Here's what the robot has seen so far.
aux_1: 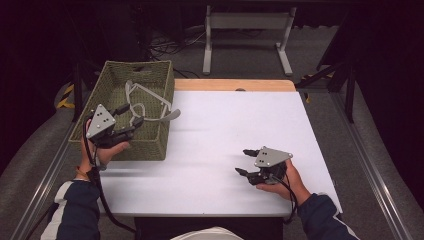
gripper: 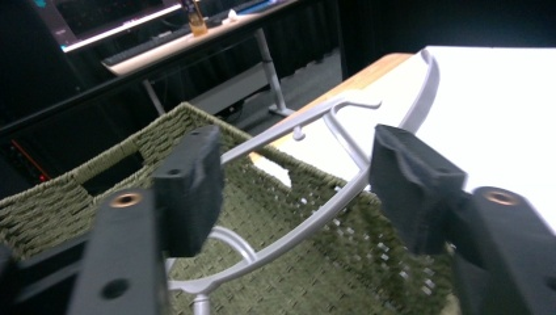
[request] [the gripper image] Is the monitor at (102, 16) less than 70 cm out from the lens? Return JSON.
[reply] {"result": false}
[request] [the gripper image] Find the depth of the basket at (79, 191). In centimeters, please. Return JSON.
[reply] {"result_cm": 35.7}
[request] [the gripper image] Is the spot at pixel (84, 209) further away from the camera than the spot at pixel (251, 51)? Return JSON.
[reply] {"result": false}
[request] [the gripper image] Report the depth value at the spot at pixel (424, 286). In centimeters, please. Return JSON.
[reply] {"result_cm": 18.0}
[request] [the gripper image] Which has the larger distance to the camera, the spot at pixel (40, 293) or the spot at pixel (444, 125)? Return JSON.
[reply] {"result": "spot at pixel (444, 125)"}
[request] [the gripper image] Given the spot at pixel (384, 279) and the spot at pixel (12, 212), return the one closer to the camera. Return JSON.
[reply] {"result": "spot at pixel (384, 279)"}
